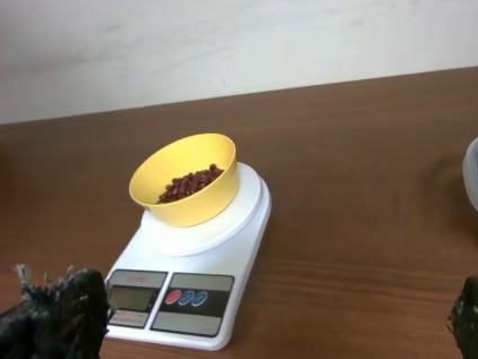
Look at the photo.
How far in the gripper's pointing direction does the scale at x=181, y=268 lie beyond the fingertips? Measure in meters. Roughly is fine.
0.21
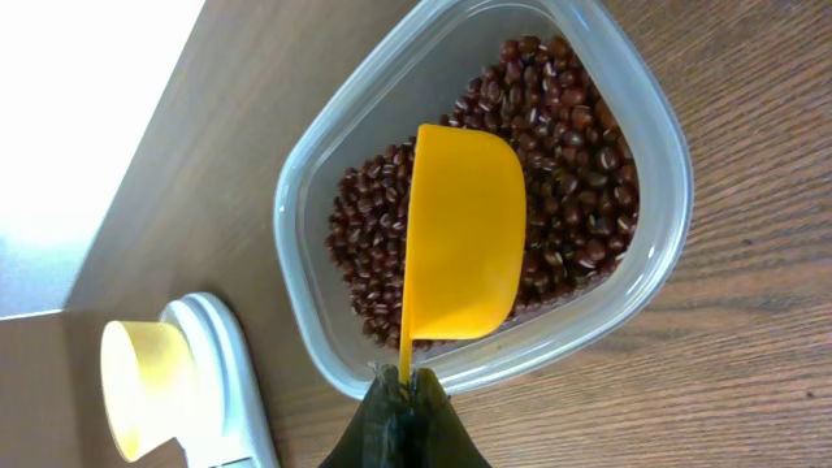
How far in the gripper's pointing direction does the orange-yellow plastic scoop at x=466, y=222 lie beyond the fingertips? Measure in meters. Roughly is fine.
0.02
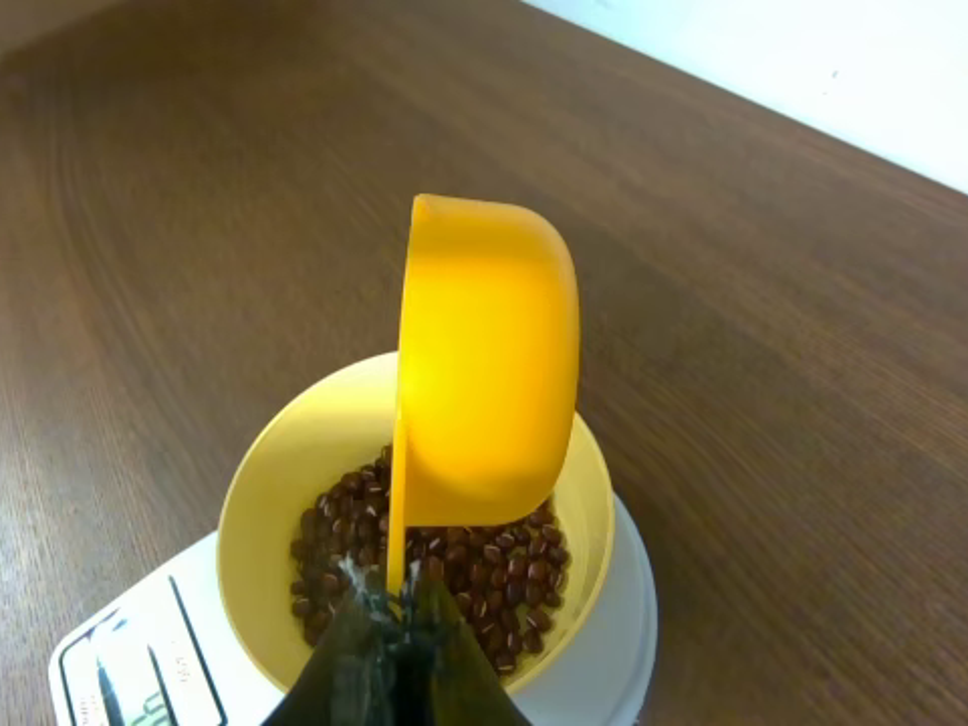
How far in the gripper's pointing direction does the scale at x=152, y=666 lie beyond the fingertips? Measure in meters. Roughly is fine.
0.10
